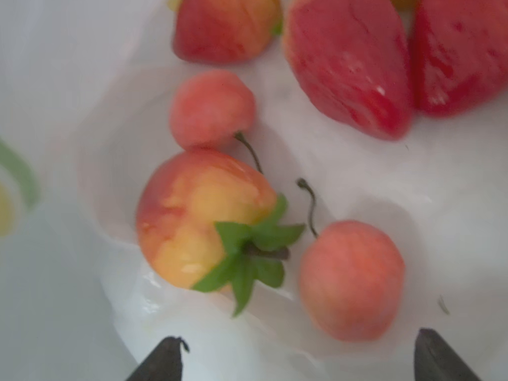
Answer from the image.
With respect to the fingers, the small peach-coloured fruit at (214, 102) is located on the left.
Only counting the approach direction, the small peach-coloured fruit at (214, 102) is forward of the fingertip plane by 9.7 cm.
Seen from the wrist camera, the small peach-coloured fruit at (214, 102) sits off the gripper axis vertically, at 3.6 cm up.
